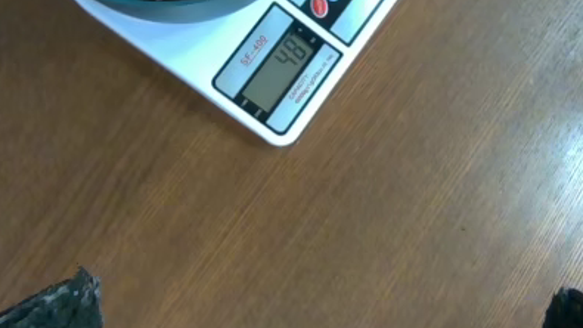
i need the depth for pixel (442, 126)
Answer in cm.
31.9 cm

What's the camera's distance to pixel (27, 25)? Answer in cm.
32.3 cm

I'm wondering how far pixel (352, 238) is from pixel (529, 325). Answer in cm.
12.9 cm

How far is pixel (239, 84) from me, looking through this camera? Answer in cm.
29.9 cm

Could you estimate how far pixel (346, 248) is from the camera? Answer in cm.
30.8 cm

